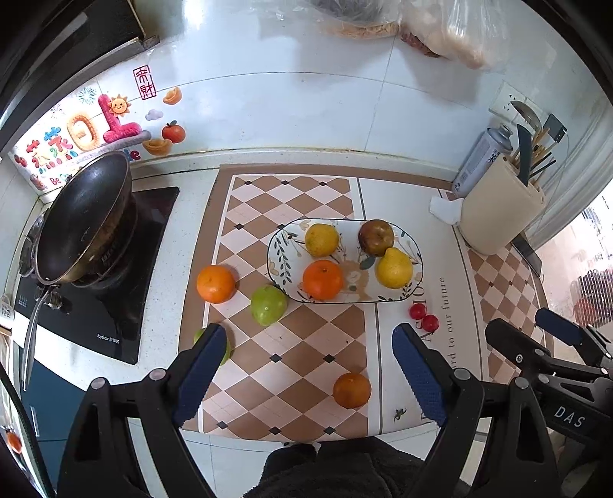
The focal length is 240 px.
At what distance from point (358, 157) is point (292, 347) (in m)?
0.43

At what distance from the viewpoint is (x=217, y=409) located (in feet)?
0.96

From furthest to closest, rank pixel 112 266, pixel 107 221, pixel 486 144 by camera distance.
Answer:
pixel 486 144, pixel 112 266, pixel 107 221

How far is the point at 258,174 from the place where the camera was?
20.06 inches

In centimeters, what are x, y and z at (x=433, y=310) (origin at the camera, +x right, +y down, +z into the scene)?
(23.3, 9.5, 38.6)

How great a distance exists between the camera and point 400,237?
0.43 metres

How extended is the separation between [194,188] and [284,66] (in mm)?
334

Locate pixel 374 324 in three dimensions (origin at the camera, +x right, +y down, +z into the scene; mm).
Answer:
(111, 108, 372)

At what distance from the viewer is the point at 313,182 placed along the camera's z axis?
505mm

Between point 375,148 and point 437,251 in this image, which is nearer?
point 437,251

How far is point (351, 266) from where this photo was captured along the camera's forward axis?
0.41m

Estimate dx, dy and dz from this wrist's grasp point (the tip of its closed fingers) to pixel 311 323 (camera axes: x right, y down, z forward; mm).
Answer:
(6, 68, 238)

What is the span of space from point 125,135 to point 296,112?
1.395 ft

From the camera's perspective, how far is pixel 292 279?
0.39 m

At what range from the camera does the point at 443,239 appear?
45.9 centimetres

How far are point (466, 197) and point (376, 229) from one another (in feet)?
0.93

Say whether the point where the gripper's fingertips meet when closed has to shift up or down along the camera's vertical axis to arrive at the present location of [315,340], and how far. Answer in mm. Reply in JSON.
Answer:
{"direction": "down", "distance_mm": 93}

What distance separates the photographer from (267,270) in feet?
1.33

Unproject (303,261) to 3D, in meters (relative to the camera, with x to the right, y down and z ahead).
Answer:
(-0.008, 0.002, 0.410)

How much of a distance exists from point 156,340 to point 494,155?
2.554ft

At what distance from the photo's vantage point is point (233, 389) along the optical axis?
1.027 ft

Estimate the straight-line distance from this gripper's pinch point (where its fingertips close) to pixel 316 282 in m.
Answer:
0.21

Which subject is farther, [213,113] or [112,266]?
[213,113]

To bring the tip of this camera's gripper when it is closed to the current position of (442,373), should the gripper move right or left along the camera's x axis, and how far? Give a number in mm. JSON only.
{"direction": "right", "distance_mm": 50}

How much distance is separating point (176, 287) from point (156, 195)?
0.26 metres

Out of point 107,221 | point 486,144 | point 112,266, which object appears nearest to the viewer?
point 107,221

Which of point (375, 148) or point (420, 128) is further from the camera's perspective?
point (375, 148)
